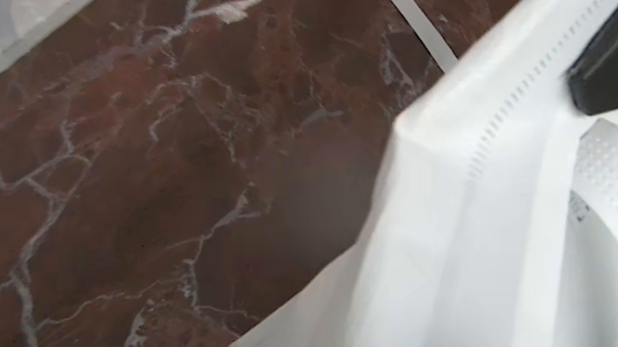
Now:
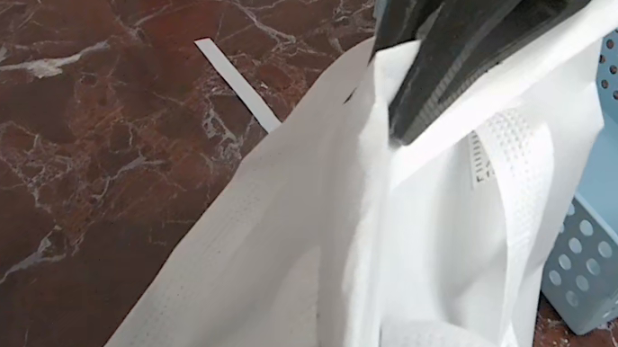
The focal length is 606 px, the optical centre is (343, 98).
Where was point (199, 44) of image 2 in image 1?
out of view
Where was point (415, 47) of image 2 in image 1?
moved
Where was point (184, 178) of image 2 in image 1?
[364, 131]
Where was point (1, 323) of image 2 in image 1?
[212, 276]
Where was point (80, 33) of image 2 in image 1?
out of view
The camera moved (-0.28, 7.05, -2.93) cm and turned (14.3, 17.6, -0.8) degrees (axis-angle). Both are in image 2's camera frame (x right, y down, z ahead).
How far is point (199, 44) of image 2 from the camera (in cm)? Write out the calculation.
Same point in image 1: out of view, so can't triangulate
Estimated depth ≈ 52.1 cm
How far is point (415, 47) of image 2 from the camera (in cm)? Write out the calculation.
Same point in image 1: it moved, so can't triangulate
Estimated depth ≈ 15.6 cm
